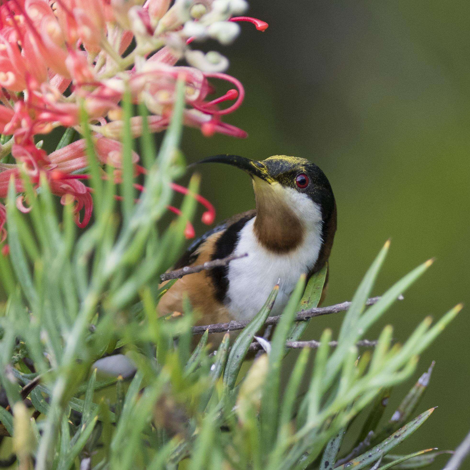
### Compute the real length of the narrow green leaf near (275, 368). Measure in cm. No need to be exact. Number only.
4

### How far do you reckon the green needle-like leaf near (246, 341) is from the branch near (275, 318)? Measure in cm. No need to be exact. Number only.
4

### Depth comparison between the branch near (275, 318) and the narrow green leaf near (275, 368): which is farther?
branch

